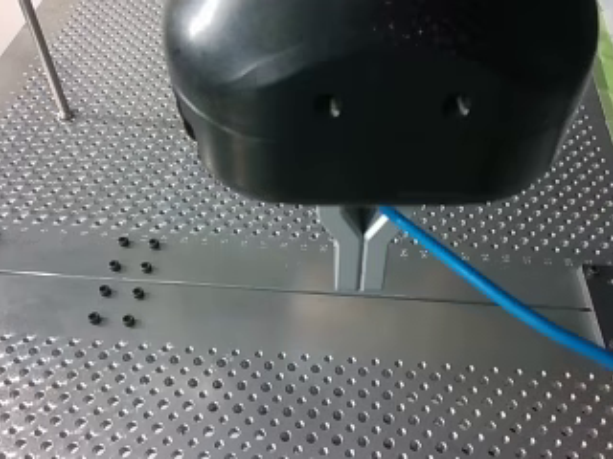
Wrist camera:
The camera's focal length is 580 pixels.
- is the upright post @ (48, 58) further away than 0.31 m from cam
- Yes.
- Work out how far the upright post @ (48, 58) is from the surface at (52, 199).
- I'd say 0.164 m.
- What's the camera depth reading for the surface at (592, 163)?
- It's 0.665 m away.
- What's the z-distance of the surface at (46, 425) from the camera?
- Somewhere near 0.453 m.
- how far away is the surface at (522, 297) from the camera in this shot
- Estimated at 0.539 m.
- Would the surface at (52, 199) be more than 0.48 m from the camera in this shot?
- Yes.
